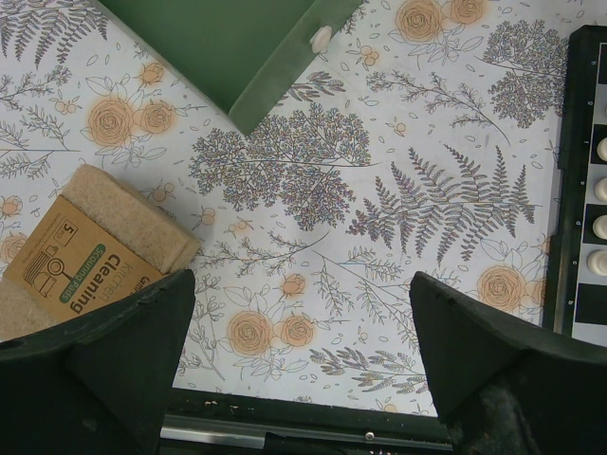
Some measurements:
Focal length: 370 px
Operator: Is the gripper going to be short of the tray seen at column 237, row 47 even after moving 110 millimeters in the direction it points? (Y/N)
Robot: Y
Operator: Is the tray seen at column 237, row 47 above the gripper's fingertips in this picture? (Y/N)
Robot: Y
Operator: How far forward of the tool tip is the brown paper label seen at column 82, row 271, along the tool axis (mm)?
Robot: ~67 millimeters
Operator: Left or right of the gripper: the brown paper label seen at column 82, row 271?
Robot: left
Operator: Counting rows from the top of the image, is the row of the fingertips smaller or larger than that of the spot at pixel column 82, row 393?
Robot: smaller
